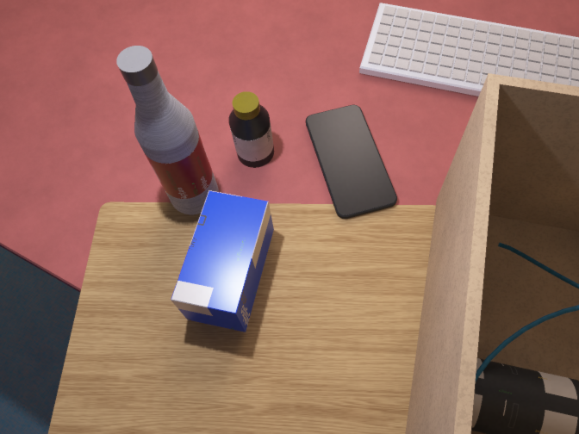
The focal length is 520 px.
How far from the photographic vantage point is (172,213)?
63.8cm

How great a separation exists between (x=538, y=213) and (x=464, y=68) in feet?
0.76

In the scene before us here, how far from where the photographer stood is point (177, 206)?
62.3 centimetres

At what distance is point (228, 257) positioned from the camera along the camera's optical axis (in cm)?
53.0

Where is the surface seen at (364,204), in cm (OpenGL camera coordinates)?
(9.0, 1.5, -62.0)

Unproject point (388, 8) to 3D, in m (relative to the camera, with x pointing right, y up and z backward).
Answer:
(0.143, 0.304, -0.754)

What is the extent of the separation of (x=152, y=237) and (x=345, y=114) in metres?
0.29

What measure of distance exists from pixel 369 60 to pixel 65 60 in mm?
435

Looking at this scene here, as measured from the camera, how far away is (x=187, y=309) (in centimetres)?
53.3

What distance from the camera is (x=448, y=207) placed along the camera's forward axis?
51.2cm

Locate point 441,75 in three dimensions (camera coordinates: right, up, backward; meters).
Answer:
(0.204, 0.190, -0.692)

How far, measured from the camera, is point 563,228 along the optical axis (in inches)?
23.47

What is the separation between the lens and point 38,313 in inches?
54.34

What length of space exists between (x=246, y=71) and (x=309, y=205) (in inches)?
9.14

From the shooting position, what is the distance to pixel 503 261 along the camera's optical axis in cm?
58.3

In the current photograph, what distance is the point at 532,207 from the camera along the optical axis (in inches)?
22.55
